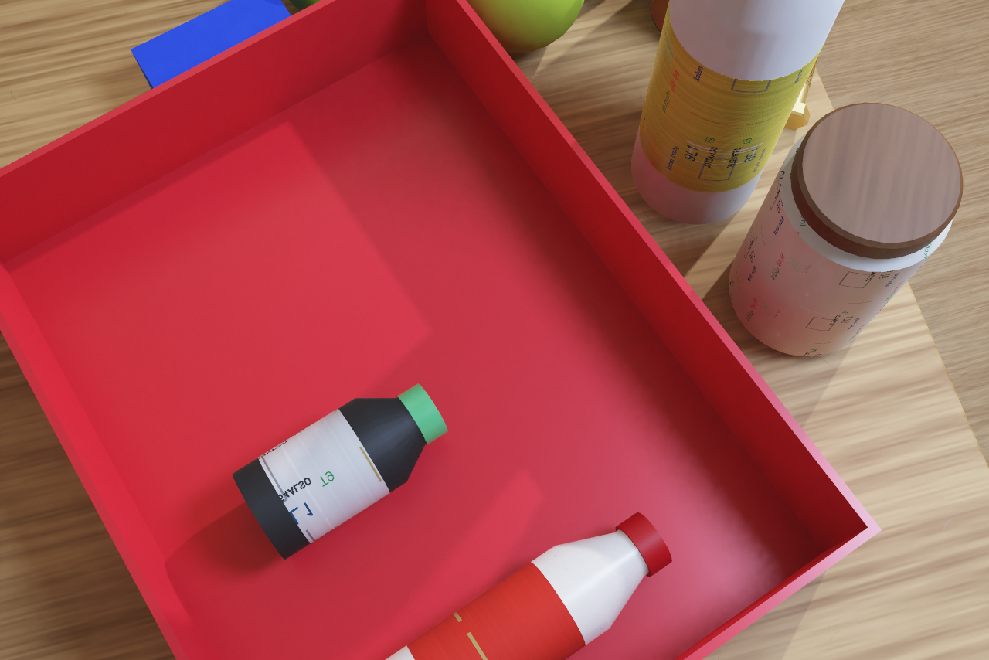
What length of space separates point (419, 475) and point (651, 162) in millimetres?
216

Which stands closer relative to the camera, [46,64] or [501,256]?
[501,256]

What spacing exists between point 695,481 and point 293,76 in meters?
0.330

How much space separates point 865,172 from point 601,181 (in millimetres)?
136

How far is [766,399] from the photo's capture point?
52.8 centimetres

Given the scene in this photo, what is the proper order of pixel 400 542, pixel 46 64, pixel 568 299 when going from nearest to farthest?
pixel 400 542 → pixel 568 299 → pixel 46 64

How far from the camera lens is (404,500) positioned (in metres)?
0.580

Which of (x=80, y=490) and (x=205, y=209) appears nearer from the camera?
(x=80, y=490)

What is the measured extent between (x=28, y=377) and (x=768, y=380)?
0.389 metres

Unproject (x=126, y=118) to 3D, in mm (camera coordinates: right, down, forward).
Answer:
(-199, -114, 586)

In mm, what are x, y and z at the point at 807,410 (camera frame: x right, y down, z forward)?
(174, 45, 601)

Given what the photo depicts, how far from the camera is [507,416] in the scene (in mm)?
596

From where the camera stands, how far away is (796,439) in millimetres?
521

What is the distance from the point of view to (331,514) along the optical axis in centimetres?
53.9

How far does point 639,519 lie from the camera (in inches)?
21.31

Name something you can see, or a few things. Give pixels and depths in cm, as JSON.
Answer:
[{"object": "bottle", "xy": [549, 600], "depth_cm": 51.4}]

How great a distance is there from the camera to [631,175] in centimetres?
65.3

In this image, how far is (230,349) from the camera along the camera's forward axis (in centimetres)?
61.0
